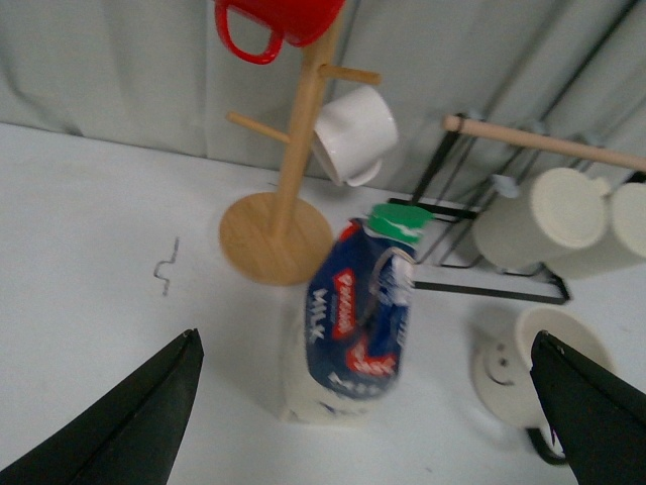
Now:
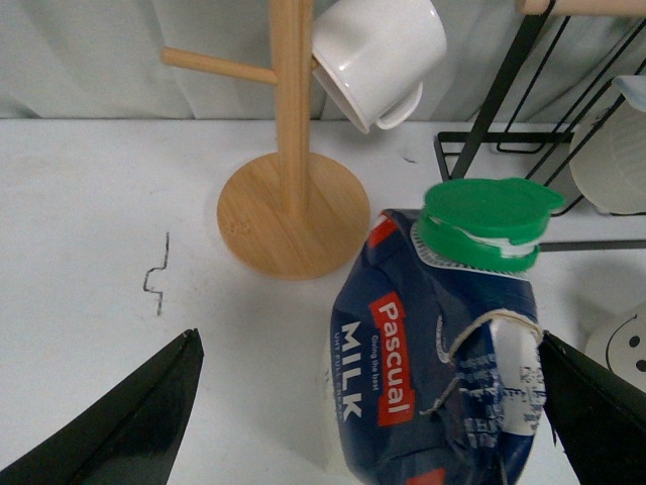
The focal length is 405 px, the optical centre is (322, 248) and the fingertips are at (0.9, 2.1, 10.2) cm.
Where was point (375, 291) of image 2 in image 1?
[338, 268]
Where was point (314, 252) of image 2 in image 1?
[289, 266]
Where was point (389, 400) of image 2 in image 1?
[340, 327]
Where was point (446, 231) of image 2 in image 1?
[380, 220]
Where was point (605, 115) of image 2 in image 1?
[491, 199]
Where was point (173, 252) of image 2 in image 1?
[180, 251]
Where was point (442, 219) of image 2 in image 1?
[378, 216]
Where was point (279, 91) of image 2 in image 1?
[288, 149]
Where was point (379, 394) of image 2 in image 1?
[334, 325]
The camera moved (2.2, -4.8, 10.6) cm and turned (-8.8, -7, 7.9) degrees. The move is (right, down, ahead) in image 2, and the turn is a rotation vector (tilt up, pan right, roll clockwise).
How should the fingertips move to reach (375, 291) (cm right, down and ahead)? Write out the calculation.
In image 1: (338, 268)
Lens distortion: small
Corrected for the turn = (338, 268) rotated by (8.8, 7, -7.9) degrees = (387, 200)
Shift in y = 200 − 291 = -91 px
Pixels from centre = 200 − 248 = -48 px
Depth = (focal length × move down − pixels from centre × move ahead) / shift = (405 × (-4.8) − (-48) × 10.6) / (-91) = (-1944 − (-508.8)) / (-91) = -1435.2 / (-91) = 15.8 cm
Right of the camera = (x − centre x) × depth / focal length = (375 − 322) × 15.8 / 405 = 2.1 cm
Down from the camera = (y − centre y) × depth / focal length = (291 − 248) × 15.8 / 405 = 1.7 cm
From the fingertips = (right, down, depth) − fingertips = (2.1, 1.7, 15.8) − (0.9, 2.1, 10.2) = (1.2, -0.4, 5.6) cm
Is that point where the fingertips would close? no
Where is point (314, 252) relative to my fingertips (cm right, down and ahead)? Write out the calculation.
In image 1: (289, 266)
Lens distortion: small
Corrected for the turn = (289, 266) rotated by (8.8, 7, -7.9) degrees = (337, 205)
Shift in y = 205 − 252 = -47 px
Pixels from centre = 205 − 248 = -43 px
Depth = (focal length × move down − pixels from centre × move ahead) / shift = (405 × (-4.8) − (-43) × 10.6) / (-47) = (-1944 − (-455.8)) / (-47) = -1488.2 / (-47) = 31.7 cm
Right of the camera = (x − centre x) × depth / focal length = (314 − 322) × 31.7 / 405 = -0.6 cm
Down from the camera = (y − centre y) × depth / focal length = (252 − 248) × 31.7 / 405 = 0.3 cm
From the fingertips = (right, down, depth) − fingertips = (-0.6, 0.3, 31.7) − (0.9, 2.1, 10.2) = (-1.5, -1.8, 21.5) cm
Is that point where the fingertips would close? no
